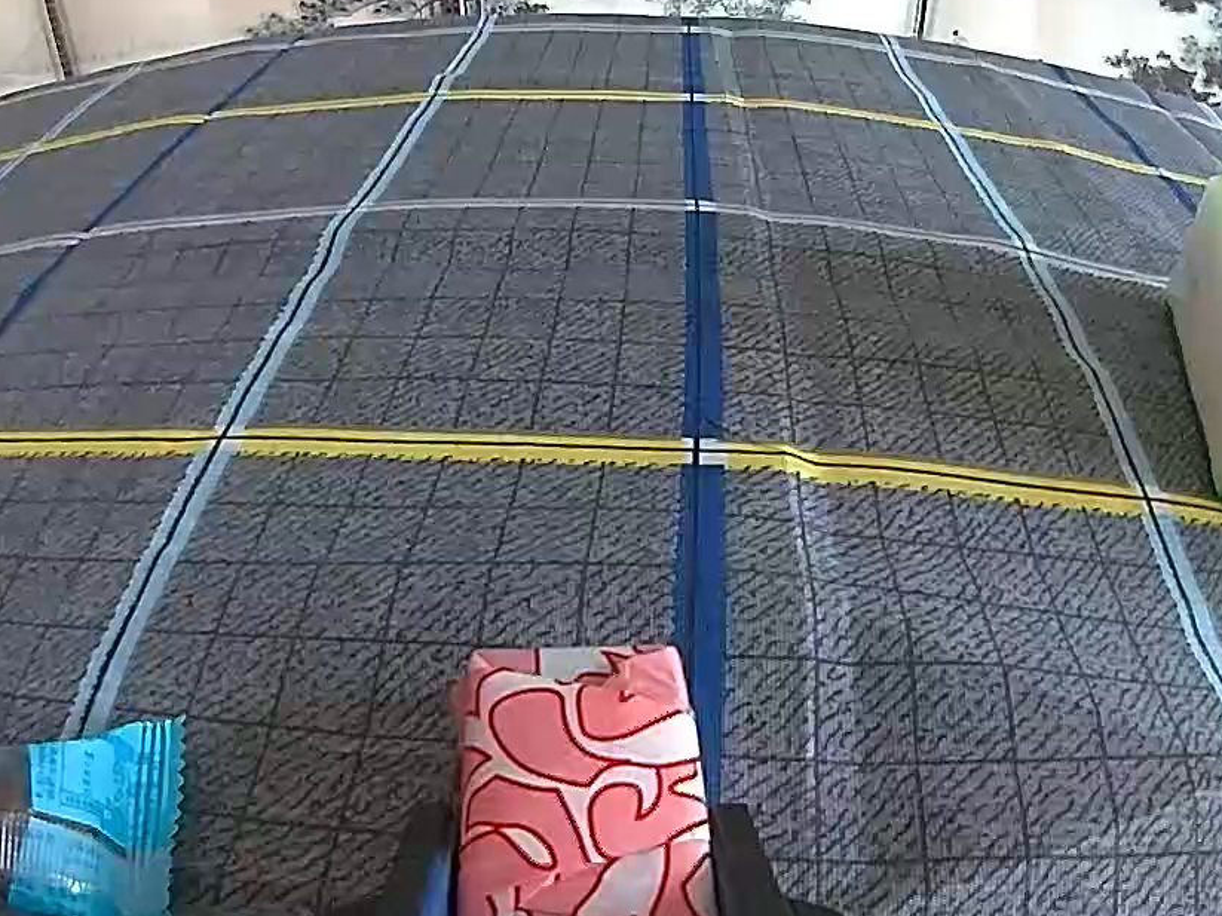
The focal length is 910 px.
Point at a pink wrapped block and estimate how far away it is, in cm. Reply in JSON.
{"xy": [584, 826], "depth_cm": 10.7}
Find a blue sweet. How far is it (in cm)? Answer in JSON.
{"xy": [42, 848], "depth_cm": 10.7}
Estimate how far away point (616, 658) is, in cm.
12.2
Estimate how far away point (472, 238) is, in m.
0.244
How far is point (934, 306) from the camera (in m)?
0.219
